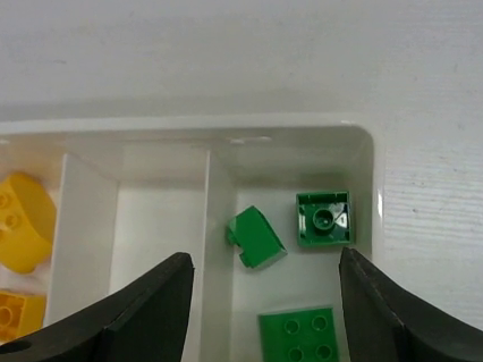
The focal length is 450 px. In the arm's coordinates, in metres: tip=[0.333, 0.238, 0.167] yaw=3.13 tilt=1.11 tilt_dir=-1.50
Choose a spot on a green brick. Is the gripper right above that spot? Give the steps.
Green brick: pixel (297, 338)
Going straight down, the gripper lands at: (310, 283)
Offset right in the image: about -0.006 m
Offset up in the image: about -0.032 m
Image right, in the arm's axes = (cos(yaw), sin(yaw)) = (cos(3.13), sin(3.13)) = (-1.000, 0.012)
Image up, in the arm's axes = (-sin(yaw), cos(yaw)) = (-0.012, -1.000)
Move = offset right * image right + offset up * image up = -0.006 * (-1.000, 0.012) + (-0.032) * (-0.012, -1.000) = (0.006, 0.032) m
Target = tip + move = (0.333, 0.238) + (0.006, 0.032) = (0.339, 0.270) m
Length of the move = sqrt(0.006^2 + 0.032^2) = 0.033 m
Lined up (within 0.02 m)? 0.033 >= 0.02, so no
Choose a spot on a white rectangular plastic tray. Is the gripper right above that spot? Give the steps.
White rectangular plastic tray: pixel (144, 188)
Going straight down, the gripper lands at: (310, 283)
Offset right in the image: about -0.114 m
Offset up in the image: about 0.067 m
Image right, in the arm's axes = (cos(yaw), sin(yaw)) = (cos(3.13), sin(3.13)) = (-1.000, 0.012)
Image up, in the arm's axes = (-sin(yaw), cos(yaw)) = (-0.012, -1.000)
Move = offset right * image right + offset up * image up = -0.114 * (-1.000, 0.012) + 0.067 * (-0.012, -1.000) = (0.113, -0.068) m
Target = tip + move = (0.333, 0.238) + (0.113, -0.068) = (0.446, 0.170) m
Length of the move = sqrt(0.113^2 + (-0.068)^2) = 0.132 m
Lined up (within 0.02 m)? 0.132 >= 0.02, so no
